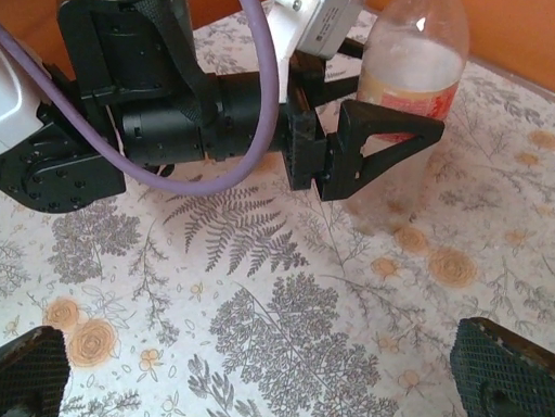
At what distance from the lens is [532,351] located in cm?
7.6

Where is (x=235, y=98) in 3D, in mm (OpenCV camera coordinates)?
(-27, -70, 267)

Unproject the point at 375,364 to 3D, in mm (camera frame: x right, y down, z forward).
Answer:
(72, 115, 317)

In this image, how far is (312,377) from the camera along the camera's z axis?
0.313 meters

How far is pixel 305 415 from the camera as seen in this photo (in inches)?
11.68

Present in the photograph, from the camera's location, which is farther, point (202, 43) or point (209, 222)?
point (202, 43)

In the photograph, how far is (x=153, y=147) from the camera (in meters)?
0.265

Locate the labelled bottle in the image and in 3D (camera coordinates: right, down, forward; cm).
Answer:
(414,54), at (8.0, -9.0, 25.1)

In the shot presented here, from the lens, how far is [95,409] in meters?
0.302

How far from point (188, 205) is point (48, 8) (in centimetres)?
37.8

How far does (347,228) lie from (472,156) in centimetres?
16.3

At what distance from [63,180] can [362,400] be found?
24.8 cm

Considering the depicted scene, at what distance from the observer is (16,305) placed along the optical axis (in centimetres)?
35.6

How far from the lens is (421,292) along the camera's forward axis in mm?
352

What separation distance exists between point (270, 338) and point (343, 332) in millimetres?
57

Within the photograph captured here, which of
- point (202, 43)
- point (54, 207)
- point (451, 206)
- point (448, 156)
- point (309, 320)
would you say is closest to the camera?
point (54, 207)

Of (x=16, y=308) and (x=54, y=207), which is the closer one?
(x=54, y=207)

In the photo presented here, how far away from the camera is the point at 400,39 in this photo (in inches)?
9.86
